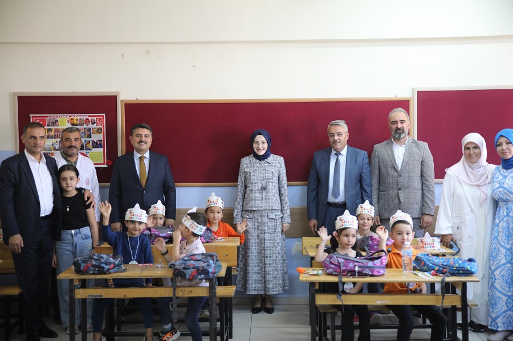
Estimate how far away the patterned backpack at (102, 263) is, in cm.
329.5
